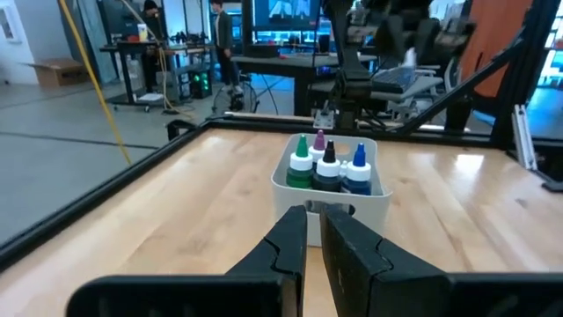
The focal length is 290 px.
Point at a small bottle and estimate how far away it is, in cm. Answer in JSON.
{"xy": [300, 171], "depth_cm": 34.8}
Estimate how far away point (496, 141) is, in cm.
67.6
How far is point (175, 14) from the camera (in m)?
4.599
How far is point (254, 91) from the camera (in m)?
3.587
